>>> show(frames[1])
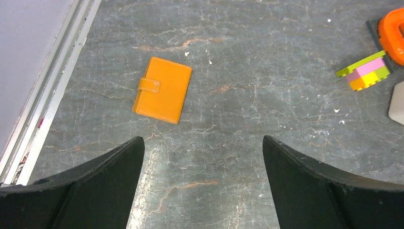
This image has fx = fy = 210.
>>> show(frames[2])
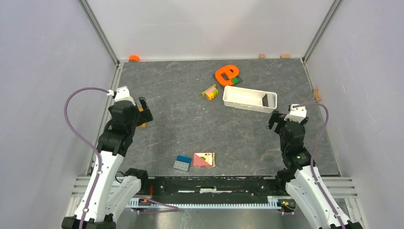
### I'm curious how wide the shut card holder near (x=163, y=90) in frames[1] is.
8.0 cm

